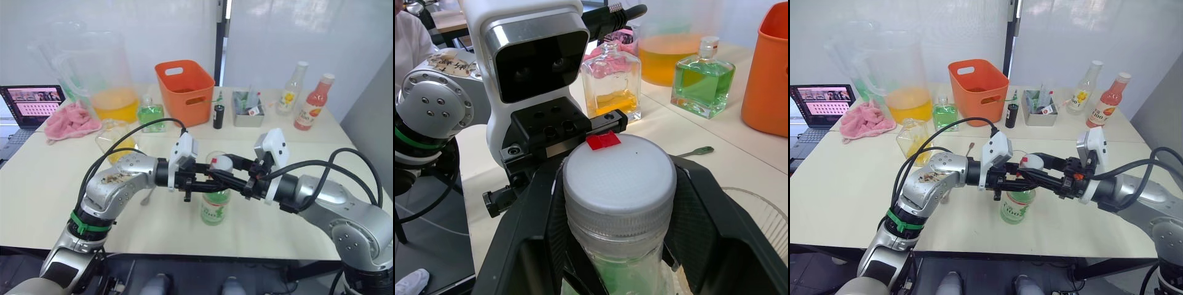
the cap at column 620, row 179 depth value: 2.9 inches
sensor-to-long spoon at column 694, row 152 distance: 14.2 inches
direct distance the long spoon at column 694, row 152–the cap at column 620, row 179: 12.7 inches
